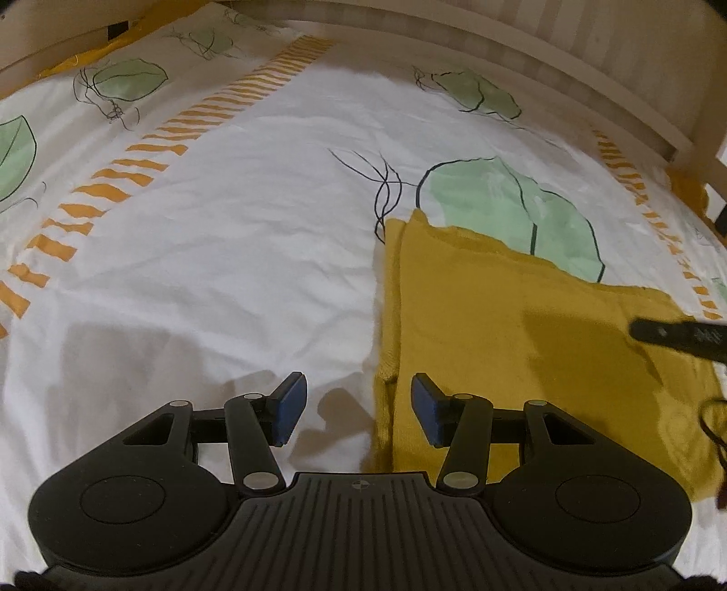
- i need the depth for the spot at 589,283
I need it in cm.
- 27.6 cm
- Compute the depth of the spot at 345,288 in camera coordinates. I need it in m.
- 0.227 m
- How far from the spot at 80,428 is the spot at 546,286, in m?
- 0.347 m
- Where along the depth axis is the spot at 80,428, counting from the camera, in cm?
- 12.4 cm
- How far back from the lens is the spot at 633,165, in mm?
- 603 mm
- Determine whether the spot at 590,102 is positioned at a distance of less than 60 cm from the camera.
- no
